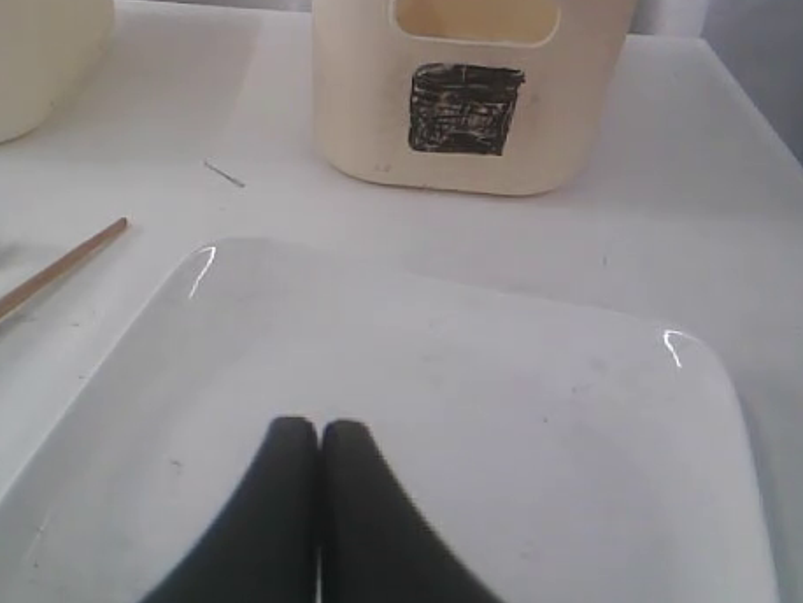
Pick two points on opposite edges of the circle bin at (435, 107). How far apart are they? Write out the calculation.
True size ≈ 14.2 cm
Edge pixels: (314, 28), (628, 28)
Apparent size = 628 − 314 = 314 px
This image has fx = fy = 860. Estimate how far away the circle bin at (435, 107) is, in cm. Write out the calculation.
Distance from the camera = focal length × true size ÷ apparent size = 860 × 14.2 ÷ 314 = 38.9 cm
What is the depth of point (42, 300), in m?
0.378
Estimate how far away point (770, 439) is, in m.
0.319
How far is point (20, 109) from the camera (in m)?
0.479
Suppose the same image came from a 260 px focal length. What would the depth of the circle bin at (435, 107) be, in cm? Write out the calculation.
Distance from the camera = focal length × true size ÷ apparent size = 260 × 14.2 ÷ 314 = 11.8 cm
